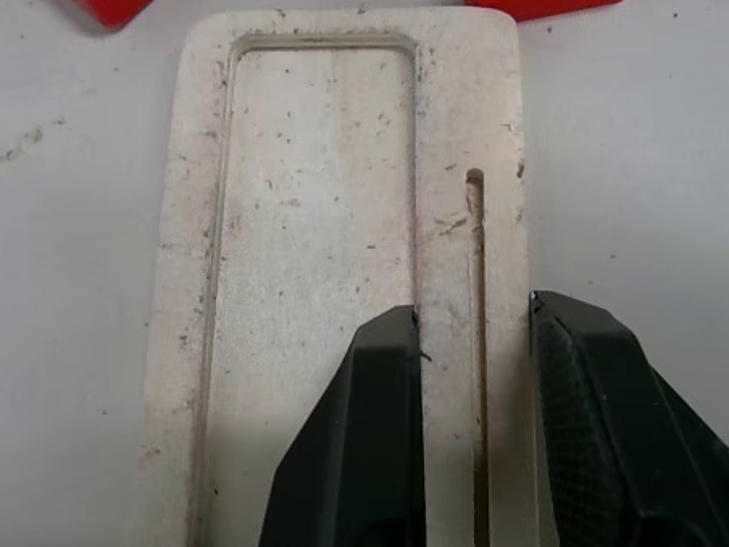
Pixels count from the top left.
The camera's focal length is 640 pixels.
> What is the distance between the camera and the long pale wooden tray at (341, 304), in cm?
10.7 centimeters
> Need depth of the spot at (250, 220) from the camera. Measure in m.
0.113 meters
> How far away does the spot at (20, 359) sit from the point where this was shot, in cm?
11.3 centimeters
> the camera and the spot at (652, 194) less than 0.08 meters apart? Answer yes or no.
no
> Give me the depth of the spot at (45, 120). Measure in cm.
12.5 centimeters
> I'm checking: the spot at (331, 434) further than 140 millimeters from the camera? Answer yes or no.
no
